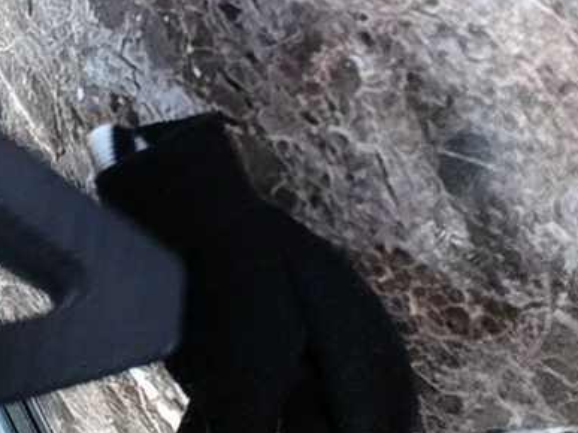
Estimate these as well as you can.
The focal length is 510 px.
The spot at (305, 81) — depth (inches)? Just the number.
3.3
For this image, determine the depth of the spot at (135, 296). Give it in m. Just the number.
0.062
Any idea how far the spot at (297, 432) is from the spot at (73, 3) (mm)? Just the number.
108
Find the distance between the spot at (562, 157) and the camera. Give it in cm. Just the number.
6.5
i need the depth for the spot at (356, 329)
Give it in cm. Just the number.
8.5
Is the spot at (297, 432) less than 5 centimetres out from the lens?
no
